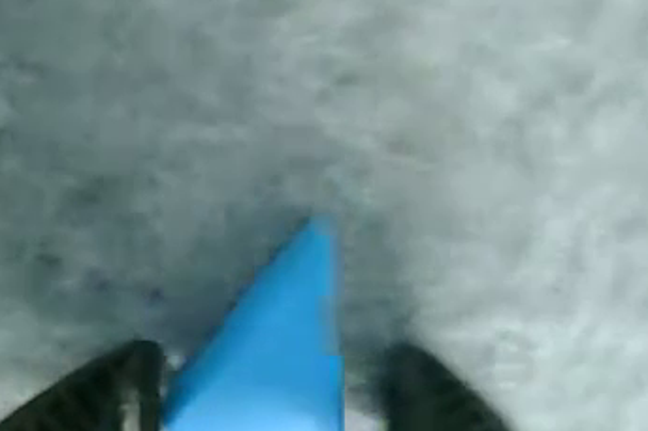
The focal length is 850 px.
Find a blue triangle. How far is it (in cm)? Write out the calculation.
Pixel: (279, 347)
Edge pixels: (166, 394), (343, 382)
Size in the image = sqrt((343 - 166)^2 + (394 - 382)^2) = 177 px
Physical size: about 2.3 cm
Depth = focal length * physical size / size in the image = 850 * 2.3 / 177 = 11.0 cm
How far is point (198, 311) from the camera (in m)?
0.114
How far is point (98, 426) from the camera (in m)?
0.100
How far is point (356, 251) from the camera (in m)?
0.112
